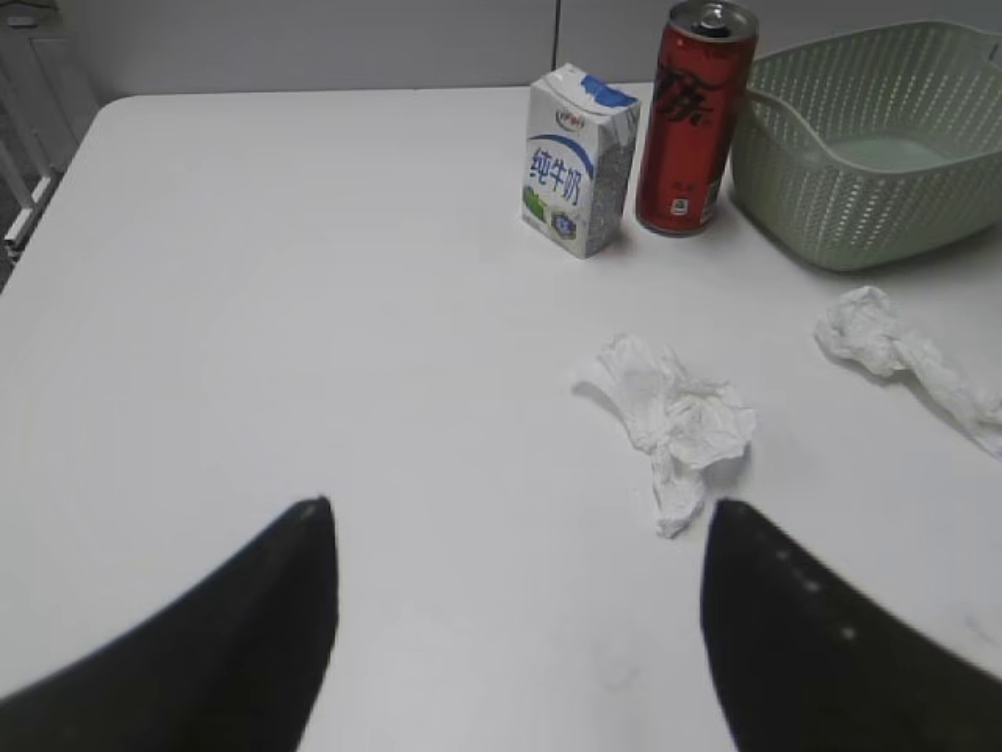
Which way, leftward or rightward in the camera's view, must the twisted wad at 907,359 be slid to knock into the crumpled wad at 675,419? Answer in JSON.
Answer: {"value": "leftward"}
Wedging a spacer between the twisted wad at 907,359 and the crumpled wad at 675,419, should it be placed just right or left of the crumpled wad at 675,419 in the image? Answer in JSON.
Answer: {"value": "right"}
